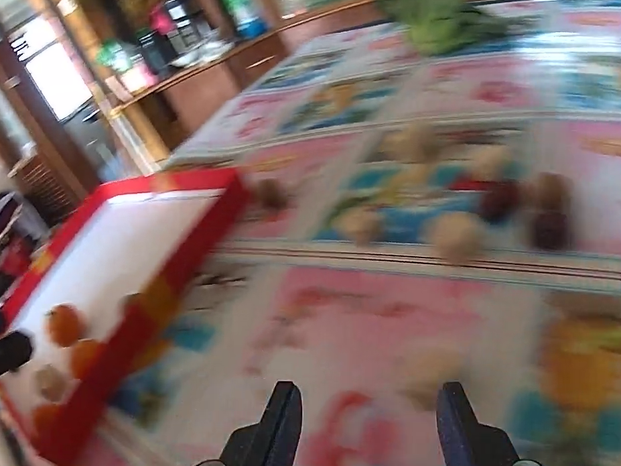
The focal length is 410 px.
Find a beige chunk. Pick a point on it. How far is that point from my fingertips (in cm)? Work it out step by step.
Where the fingertips would meet: at (371, 398), depth ≈ 12.9 cm
Beige chunk: at (457, 235), depth ≈ 18.8 cm
Forward = object depth − fingertip depth = 18.8 − 12.9 = 5.9 cm
Right of the fingertips ≈ 4.0 cm
Down from the fingertips ≈ -5.9 cm
Distance = √(forward² + right² + down²) = √(5.9² + 4.0² + (-5.9)²) = 9.3 cm
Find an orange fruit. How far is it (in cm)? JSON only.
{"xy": [65, 323], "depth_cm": 25.4}
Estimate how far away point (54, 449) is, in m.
0.182
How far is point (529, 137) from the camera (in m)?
0.252
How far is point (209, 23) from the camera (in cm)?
144.9
